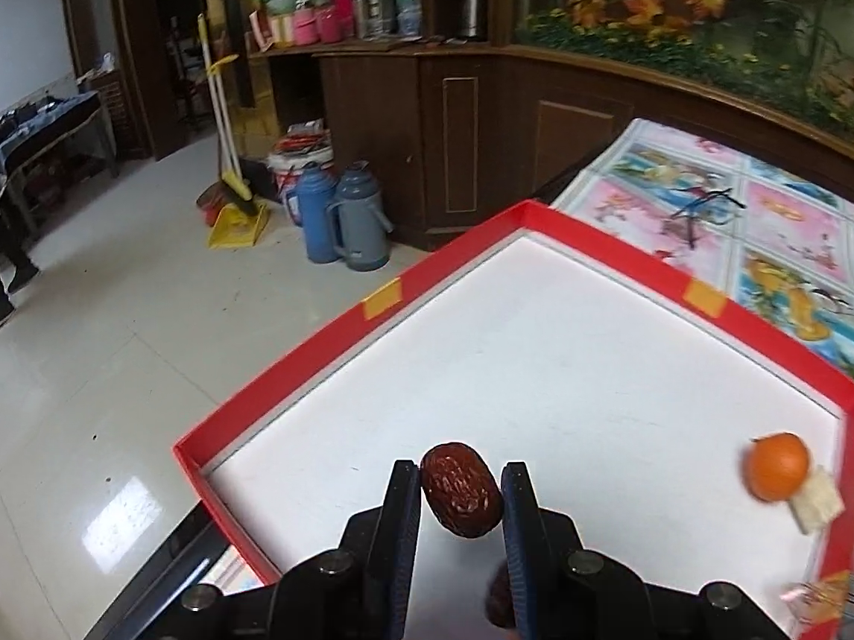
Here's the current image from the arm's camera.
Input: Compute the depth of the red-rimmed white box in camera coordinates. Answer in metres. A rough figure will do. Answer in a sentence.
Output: The red-rimmed white box sits about 0.25 m away.
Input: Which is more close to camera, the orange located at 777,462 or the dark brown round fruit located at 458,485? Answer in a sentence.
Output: I'd say the dark brown round fruit.
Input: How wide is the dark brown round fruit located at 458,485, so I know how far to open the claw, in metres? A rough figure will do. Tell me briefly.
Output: Maybe 0.02 m.
